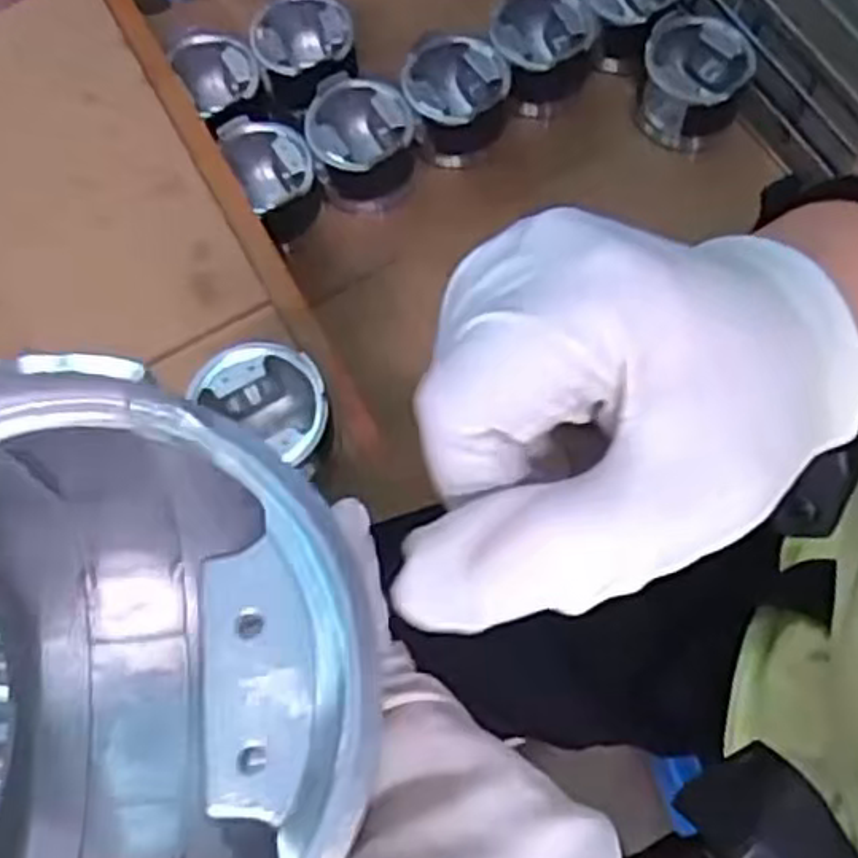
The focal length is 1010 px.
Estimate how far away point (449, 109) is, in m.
0.918
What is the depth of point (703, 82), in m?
0.894
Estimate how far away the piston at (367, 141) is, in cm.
94.4
